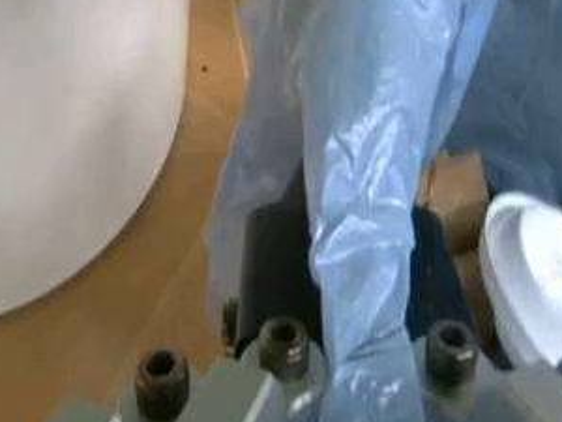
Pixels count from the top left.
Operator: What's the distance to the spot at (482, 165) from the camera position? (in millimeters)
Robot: 246
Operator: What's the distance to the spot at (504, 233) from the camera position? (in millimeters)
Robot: 233
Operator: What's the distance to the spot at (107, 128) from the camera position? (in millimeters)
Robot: 369
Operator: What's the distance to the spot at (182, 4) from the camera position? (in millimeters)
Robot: 416
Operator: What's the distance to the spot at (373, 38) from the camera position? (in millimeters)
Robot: 103
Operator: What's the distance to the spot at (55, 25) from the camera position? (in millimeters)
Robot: 283
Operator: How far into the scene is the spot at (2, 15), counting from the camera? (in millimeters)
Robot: 257
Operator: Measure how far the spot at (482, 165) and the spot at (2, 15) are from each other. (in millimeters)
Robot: 206
